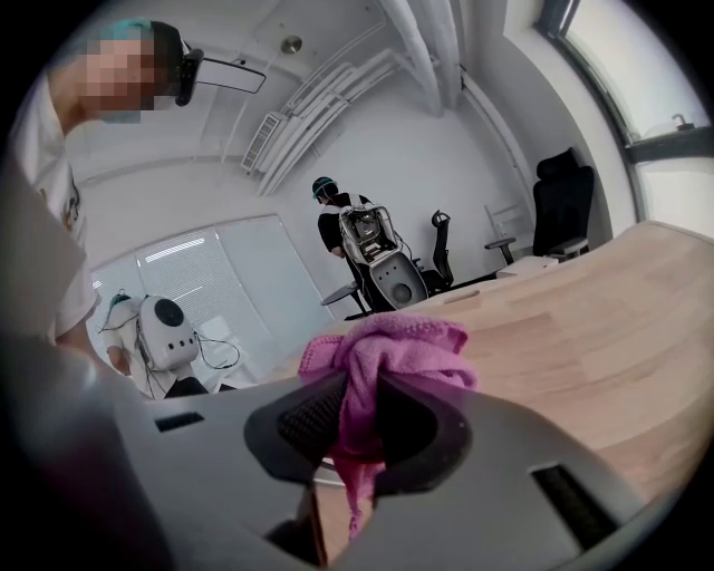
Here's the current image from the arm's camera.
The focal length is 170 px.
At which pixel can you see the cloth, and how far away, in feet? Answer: column 385, row 351, 0.3 ft
